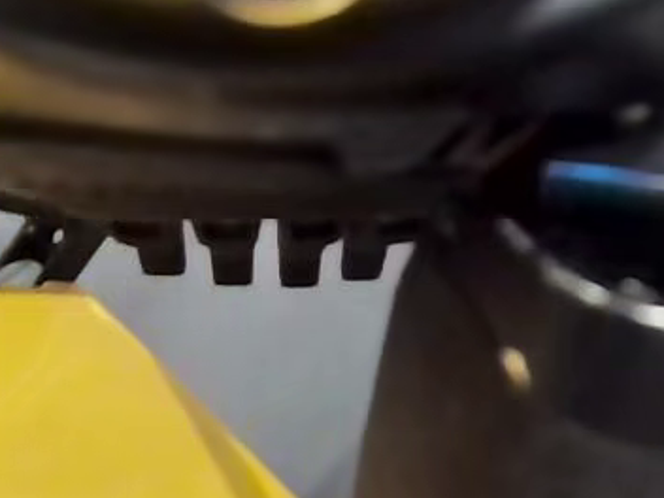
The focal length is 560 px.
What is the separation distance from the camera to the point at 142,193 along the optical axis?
6.9 cm

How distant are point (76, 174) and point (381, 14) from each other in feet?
0.124

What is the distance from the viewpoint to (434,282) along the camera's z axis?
63 mm

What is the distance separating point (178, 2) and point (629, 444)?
2.06 inches

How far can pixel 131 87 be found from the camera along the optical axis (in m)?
0.053

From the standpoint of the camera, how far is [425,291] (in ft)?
0.211

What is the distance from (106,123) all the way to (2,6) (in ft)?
0.043

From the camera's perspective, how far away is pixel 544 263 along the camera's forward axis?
0.050m

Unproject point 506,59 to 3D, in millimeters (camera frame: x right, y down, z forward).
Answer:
(15, -17, 54)

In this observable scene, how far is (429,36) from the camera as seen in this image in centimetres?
5.2

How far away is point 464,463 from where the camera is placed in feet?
0.182

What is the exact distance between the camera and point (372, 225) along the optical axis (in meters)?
0.087

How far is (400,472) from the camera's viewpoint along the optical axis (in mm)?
66

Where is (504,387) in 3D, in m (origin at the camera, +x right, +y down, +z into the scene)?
(0.015, 0.012, 0.051)

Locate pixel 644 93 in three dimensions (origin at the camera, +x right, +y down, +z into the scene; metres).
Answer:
(0.029, -0.014, 0.058)
